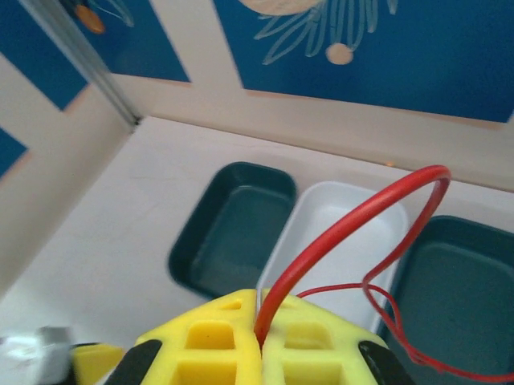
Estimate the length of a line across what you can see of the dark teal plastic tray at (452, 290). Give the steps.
Physical size ≈ 18.9 cm
Edge pixels: (452, 217), (452, 364)
Size in pixels = 364 - 217 = 147 px
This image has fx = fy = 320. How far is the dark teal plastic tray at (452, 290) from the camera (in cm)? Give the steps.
Distance = focal length * physical size / size in pixels = 320 * 18.9 / 147 = 41.1 cm
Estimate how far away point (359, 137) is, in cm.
56.7
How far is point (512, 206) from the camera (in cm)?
48.3
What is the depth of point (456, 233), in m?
0.448
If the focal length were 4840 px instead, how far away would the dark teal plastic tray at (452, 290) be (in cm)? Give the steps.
Distance = focal length * physical size / size in pixels = 4840 * 18.9 / 147 = 622.3 cm
